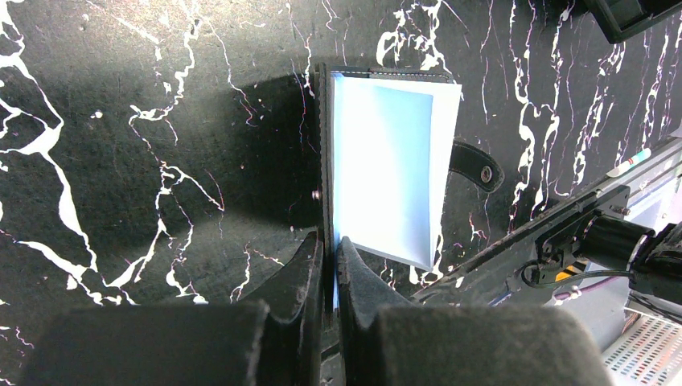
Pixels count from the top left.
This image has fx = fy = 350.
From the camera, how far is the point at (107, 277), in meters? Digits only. 0.175
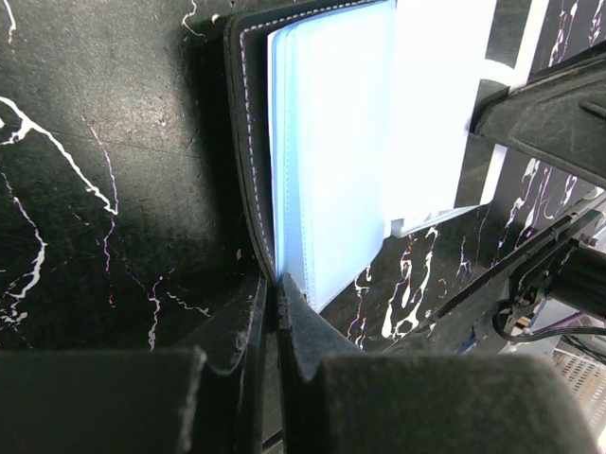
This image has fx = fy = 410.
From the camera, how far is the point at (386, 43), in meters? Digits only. 0.131
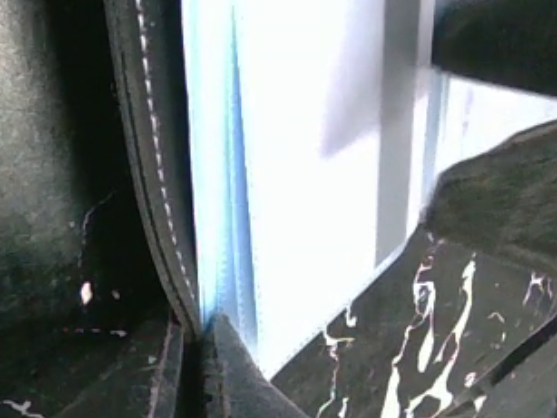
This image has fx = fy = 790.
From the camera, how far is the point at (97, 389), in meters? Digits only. 0.100
